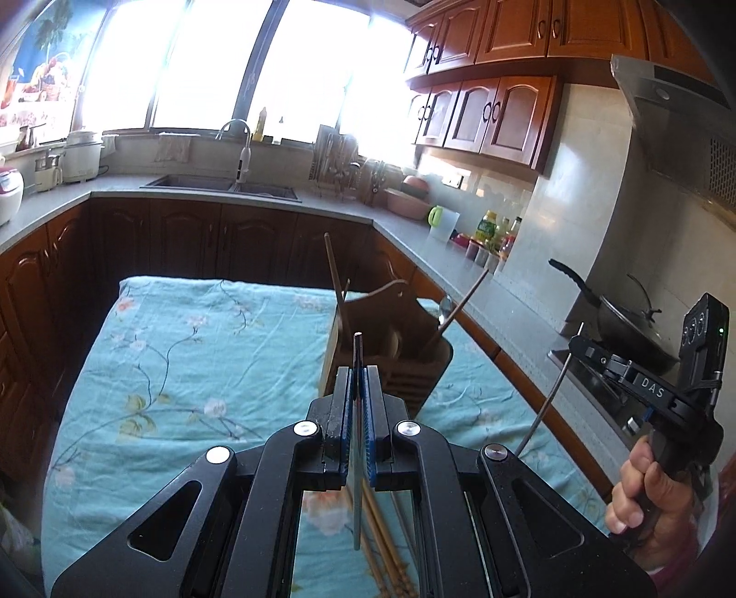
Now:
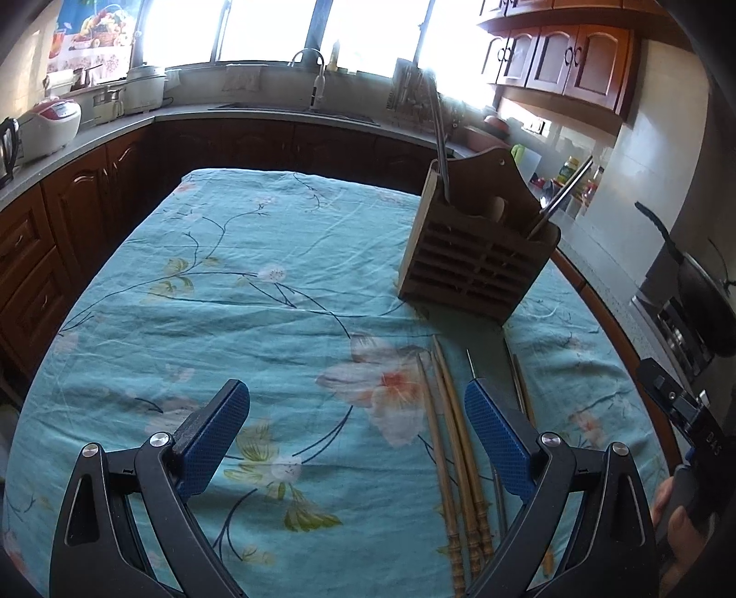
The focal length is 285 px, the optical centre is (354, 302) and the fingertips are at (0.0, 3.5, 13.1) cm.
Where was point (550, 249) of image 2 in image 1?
[446, 364]
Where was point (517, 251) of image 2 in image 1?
[414, 374]
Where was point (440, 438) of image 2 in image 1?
[361, 524]
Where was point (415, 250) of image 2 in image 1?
[326, 384]
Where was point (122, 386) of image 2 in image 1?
[125, 514]
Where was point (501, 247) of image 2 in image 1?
[399, 374]
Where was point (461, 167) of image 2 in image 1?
[361, 306]
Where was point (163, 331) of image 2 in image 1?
[143, 468]
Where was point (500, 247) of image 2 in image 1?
[398, 374]
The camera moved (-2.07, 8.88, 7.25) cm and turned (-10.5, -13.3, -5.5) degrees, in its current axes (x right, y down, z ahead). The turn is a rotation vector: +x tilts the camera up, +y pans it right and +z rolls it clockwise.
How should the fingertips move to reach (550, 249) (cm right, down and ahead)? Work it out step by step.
Match in image 1: (446, 364)
Lens distortion: too large to triangulate
Depth by eye ≈ 23.9 cm
Right of the camera ≈ 20.3 cm
Down from the camera ≈ -5.4 cm
From the fingertips = (right, down, depth) - fingertips = (20.3, -5.4, 23.9) - (0.0, 3.5, 13.1) = (20.3, -8.9, 10.8) cm
Between the fingers? no
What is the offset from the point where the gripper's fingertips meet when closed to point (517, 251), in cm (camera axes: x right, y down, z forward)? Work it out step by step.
Match in image 1: (414, 374)
Lens distortion: too large to triangulate
Depth by eye ≈ 24.9 cm
Right of the camera ≈ 16.4 cm
Down from the camera ≈ -5.1 cm
From the fingertips = (right, down, depth) - fingertips = (16.4, -5.1, 24.9) - (0.0, 3.5, 13.1) = (16.4, -8.6, 11.8) cm
Between the fingers? no
